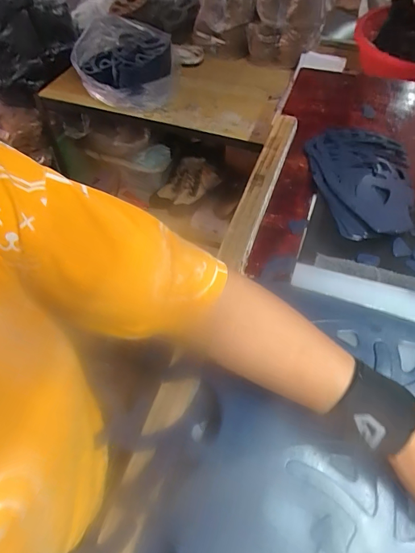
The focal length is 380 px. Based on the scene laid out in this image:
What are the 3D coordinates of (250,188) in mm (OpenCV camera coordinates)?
(63, -131, 558)

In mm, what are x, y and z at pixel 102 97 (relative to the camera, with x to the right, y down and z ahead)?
(-307, -522, 1100)

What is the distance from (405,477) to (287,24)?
47.29 inches

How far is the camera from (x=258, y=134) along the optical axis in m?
1.010

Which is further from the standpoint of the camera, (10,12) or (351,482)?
(10,12)

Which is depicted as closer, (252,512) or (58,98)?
(252,512)

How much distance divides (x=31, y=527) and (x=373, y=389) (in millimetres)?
254

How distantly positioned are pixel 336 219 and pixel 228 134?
1.979 feet

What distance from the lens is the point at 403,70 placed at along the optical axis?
95.9 cm

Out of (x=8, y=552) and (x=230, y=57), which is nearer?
(x=8, y=552)

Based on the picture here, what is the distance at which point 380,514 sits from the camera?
292 millimetres

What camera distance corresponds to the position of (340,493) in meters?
0.300

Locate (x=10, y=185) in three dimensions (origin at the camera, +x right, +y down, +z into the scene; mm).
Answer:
(-114, -53, 219)

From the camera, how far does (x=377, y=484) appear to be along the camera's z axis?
0.302 metres

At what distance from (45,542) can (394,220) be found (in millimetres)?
502

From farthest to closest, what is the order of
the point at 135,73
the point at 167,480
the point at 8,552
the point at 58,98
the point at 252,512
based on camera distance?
the point at 58,98 → the point at 135,73 → the point at 167,480 → the point at 252,512 → the point at 8,552

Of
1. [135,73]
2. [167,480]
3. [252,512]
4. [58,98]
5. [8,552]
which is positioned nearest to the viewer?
[8,552]

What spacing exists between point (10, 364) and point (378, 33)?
5.094 feet

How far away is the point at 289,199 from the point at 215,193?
96.3 cm

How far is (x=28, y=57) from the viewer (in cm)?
119.4

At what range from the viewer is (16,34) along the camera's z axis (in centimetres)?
115.7

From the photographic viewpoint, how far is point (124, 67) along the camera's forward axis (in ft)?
3.396

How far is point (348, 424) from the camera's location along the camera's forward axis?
0.321 meters
